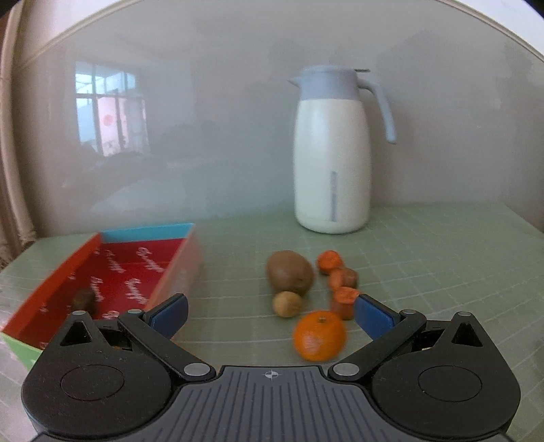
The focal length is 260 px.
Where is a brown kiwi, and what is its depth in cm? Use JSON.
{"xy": [289, 272], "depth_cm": 24.8}
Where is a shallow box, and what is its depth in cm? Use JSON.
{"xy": [136, 267], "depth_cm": 33.5}
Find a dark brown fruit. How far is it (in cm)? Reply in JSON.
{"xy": [84, 300], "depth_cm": 22.3}
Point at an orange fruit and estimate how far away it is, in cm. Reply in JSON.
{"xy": [320, 333], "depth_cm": 17.8}
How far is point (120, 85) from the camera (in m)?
0.398
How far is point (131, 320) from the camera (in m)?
0.083
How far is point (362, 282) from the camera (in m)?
0.279
